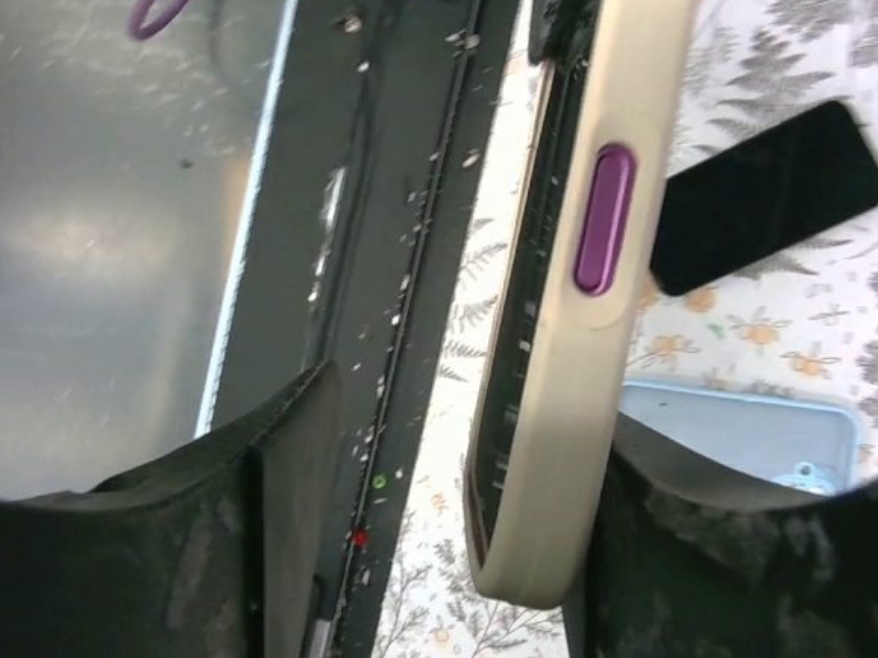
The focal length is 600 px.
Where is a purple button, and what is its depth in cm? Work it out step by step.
Location: (610, 194)
Edge pixels: (590, 294), (620, 146)
Size in pixels = sqrt((620 - 590)^2 + (294 - 146)^2) = 151 px
True size ≈ 1.9 cm
Distance from the camera = focal length * true size / size in pixels = 600 * 1.9 / 151 = 7.5 cm
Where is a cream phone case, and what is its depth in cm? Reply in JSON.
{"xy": [529, 560], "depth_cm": 8.1}
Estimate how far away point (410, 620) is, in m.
0.41
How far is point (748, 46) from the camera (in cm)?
36.9
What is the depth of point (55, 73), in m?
0.44
